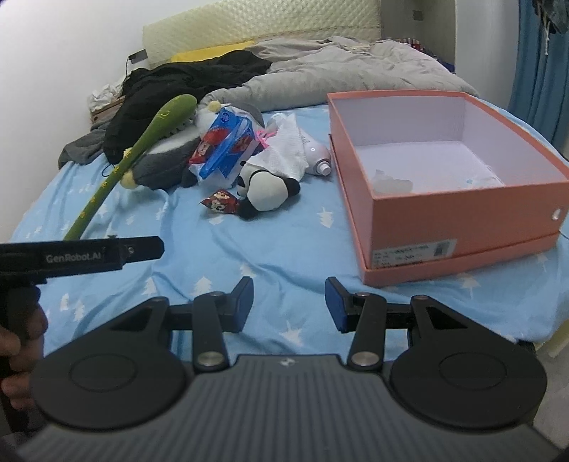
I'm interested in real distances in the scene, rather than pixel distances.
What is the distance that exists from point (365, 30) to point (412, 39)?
16.43 inches

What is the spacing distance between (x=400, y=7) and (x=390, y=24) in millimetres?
194

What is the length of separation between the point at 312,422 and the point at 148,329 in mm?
52

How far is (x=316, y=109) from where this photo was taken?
0.681m

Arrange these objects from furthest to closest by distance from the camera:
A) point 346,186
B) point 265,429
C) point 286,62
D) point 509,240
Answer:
point 286,62, point 346,186, point 509,240, point 265,429

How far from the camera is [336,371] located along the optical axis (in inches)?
2.03

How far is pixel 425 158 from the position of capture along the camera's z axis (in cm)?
45.4

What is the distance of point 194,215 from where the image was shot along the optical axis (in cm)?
41.8

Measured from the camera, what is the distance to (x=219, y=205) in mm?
401

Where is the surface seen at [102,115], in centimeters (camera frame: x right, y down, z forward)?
(-139.9, -78.3, 150.3)

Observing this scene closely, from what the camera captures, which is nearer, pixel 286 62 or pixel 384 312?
pixel 384 312

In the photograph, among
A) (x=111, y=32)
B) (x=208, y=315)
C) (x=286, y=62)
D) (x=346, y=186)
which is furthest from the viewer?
(x=111, y=32)

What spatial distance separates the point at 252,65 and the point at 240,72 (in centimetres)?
12.9

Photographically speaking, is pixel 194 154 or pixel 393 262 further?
pixel 194 154

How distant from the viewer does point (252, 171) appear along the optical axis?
1.337 ft

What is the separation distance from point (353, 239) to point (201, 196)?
0.279 meters

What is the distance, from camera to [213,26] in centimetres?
149.9

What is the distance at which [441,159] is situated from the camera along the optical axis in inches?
17.45

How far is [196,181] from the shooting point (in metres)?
0.491

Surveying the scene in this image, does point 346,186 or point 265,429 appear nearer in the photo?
point 265,429

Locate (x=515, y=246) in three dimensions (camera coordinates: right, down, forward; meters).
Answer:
(0.276, 0.033, 0.233)

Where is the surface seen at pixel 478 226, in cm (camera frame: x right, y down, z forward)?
(18.9, 0.7, 21.5)

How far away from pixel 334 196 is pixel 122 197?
446 mm
